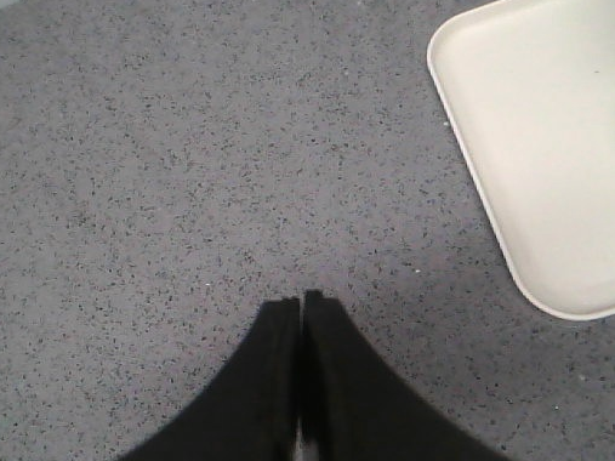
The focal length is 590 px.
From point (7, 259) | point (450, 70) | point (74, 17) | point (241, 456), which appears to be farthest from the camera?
point (74, 17)

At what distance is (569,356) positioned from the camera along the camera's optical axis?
34.0cm

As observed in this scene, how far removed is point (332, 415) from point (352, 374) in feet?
0.038

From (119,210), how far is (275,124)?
132 millimetres

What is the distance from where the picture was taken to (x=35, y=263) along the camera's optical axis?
0.439 metres

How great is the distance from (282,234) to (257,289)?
4.0 cm

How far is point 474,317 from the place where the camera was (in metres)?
0.357

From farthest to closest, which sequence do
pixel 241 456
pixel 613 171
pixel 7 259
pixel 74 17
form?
pixel 74 17 → pixel 7 259 → pixel 613 171 → pixel 241 456

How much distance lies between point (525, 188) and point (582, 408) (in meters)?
0.129

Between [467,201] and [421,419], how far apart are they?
32.0cm

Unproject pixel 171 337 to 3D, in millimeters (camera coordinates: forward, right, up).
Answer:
(396, -90, -71)

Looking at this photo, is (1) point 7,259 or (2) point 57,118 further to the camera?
(2) point 57,118

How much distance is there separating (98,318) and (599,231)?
32.6 cm

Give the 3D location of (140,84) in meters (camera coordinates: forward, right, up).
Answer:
(0.473, -0.135, 0.118)

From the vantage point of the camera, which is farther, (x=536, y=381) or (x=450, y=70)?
(x=450, y=70)

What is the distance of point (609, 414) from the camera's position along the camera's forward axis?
0.326m

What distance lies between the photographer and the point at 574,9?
40.3 centimetres

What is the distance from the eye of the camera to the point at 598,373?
0.334 meters

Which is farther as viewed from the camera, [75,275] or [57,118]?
[57,118]

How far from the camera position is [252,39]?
0.463 meters

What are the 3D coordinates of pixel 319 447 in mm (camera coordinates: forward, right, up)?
(86, 2, -30)

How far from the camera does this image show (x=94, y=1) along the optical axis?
51.4 cm

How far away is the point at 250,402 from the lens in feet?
0.260
